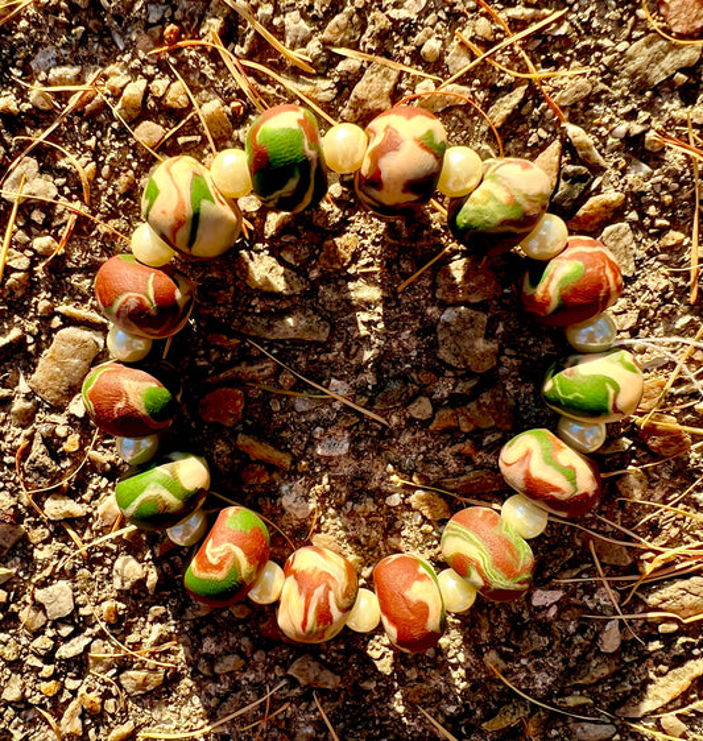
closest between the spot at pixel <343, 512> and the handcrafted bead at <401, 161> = handcrafted bead at <401, 161>
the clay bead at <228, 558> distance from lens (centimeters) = 14.9
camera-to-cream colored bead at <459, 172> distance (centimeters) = 14.7
